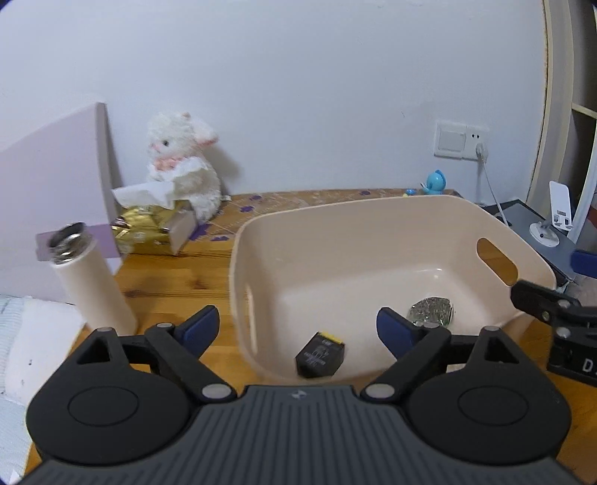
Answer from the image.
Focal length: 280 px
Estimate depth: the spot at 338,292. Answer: The range from the camera to the spot at 338,292 is 34.8 cm.
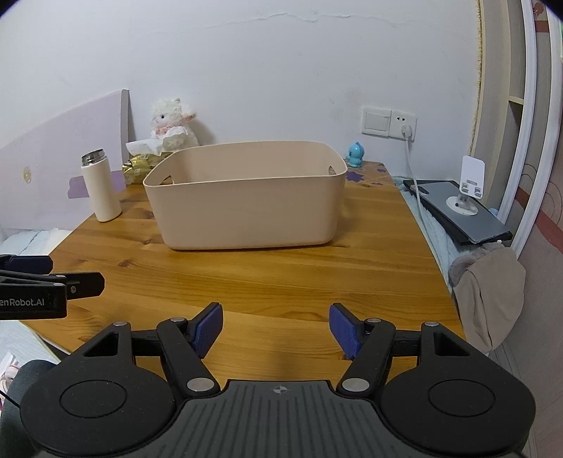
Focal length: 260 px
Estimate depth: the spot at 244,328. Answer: The range from the camera to the spot at 244,328 is 27.5 cm.
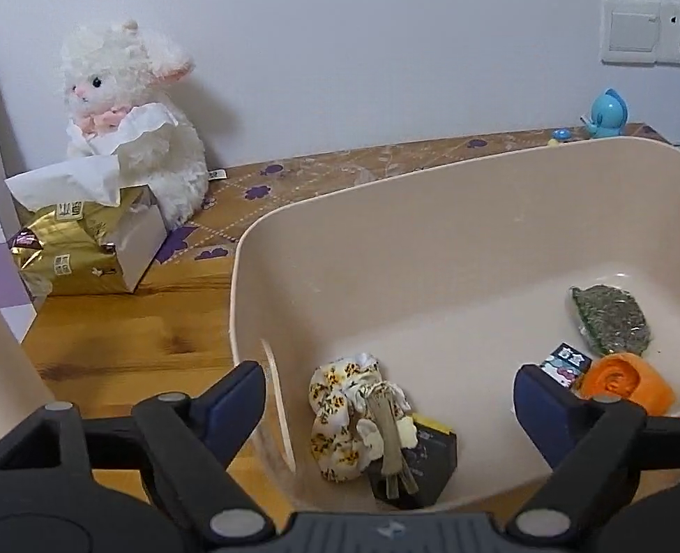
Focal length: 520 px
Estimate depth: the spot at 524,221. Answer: The range from the camera to the spot at 524,221 is 33.1 cm.
